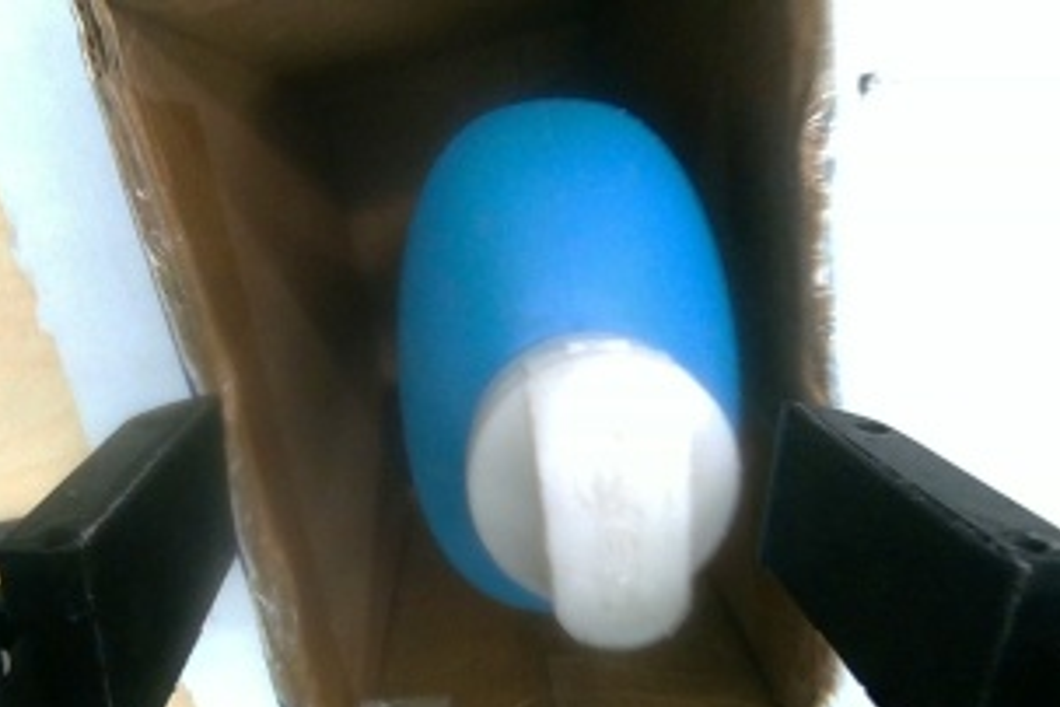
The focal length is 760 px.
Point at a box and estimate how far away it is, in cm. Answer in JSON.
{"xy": [285, 103], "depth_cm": 20.3}
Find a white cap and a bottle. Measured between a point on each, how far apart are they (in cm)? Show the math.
White cap: at (606, 470), depth ≈ 8.7 cm
Bottle: at (568, 386), depth ≈ 8.6 cm
Gap across the image ≈ 1.1 cm
Depth gap = 8.7 − 8.6 = 0.1 cm
Straight-line distance = √(gap across the image² + depth gap²) = √(1.1² + 0.1²) = 1.1 cm
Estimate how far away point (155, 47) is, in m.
0.120
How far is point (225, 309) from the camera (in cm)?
13.0
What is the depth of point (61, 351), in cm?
30.2
